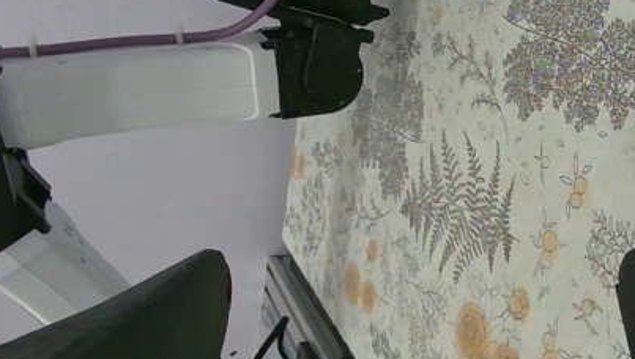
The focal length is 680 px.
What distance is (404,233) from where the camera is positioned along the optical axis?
51.3 cm

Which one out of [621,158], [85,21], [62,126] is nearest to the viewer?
[621,158]

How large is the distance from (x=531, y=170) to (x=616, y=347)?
109mm

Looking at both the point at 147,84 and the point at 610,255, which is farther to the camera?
the point at 147,84

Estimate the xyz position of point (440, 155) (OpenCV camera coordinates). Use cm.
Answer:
(8.5, -1.7, 46.2)

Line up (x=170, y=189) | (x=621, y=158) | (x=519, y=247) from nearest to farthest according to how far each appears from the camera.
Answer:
(x=621, y=158), (x=519, y=247), (x=170, y=189)

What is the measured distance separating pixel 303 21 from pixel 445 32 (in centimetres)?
10.1

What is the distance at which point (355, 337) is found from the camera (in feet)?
1.97

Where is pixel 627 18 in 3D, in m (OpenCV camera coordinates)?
(0.140, -0.074, 0.291)

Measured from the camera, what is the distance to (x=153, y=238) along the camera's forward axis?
876 millimetres

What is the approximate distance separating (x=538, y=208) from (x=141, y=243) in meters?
0.62

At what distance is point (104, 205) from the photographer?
84.8 cm

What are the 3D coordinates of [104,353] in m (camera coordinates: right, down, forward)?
(-0.028, 0.024, 0.098)

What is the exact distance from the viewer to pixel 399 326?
0.51 metres

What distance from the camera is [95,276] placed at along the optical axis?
0.52m

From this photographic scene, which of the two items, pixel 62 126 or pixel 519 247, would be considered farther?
pixel 62 126

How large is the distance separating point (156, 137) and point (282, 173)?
15.8 centimetres

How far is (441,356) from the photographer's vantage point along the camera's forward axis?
1.463 ft

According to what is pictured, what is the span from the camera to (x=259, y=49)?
0.48 m

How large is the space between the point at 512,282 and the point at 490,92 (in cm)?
11.6

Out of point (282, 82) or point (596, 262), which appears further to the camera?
point (282, 82)

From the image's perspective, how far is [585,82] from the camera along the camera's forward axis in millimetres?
318

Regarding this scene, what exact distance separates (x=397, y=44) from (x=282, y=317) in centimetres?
40.7
